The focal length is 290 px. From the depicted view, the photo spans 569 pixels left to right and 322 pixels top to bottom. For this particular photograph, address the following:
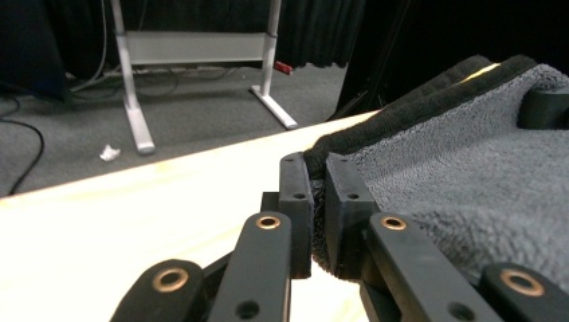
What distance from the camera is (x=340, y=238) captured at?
0.08m

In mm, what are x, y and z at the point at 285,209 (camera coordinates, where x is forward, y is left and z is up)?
(80, 0, -14)

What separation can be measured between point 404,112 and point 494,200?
0.05 m

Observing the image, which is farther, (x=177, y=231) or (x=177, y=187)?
(x=177, y=187)

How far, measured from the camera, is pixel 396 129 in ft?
0.42

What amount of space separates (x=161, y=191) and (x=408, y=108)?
26.3cm

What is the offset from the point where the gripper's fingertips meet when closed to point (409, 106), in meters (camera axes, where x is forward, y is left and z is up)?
(0.020, -0.047, 0.031)

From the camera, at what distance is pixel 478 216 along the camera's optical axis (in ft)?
0.31

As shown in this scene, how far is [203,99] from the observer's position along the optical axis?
1.67 m

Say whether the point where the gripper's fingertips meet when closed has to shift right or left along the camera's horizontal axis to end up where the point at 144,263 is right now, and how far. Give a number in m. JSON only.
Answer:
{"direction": "left", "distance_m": 0.129}

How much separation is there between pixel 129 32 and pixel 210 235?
133.9cm

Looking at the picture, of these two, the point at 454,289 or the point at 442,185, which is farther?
the point at 442,185

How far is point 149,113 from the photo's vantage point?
148.1 centimetres

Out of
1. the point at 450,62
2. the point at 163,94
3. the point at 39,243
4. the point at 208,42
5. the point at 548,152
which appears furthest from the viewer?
the point at 163,94

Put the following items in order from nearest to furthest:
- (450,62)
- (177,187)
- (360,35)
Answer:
1. (177,187)
2. (450,62)
3. (360,35)

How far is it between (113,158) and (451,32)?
1494mm

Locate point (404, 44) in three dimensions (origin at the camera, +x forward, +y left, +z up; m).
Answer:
(1.347, -0.565, 0.540)

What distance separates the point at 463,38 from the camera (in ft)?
3.78

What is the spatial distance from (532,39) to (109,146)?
5.382ft

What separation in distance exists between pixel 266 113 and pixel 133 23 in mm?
823

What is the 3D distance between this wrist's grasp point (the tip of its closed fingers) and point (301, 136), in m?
0.32

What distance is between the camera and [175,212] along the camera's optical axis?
0.29 m

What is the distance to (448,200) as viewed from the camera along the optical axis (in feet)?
0.36

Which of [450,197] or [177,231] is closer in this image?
[450,197]

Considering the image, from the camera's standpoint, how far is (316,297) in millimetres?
250

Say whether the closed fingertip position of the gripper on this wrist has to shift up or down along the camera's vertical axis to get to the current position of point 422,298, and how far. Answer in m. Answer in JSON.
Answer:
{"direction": "down", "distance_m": 0.016}

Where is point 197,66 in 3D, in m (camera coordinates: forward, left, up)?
(1.895, 0.558, 0.616)
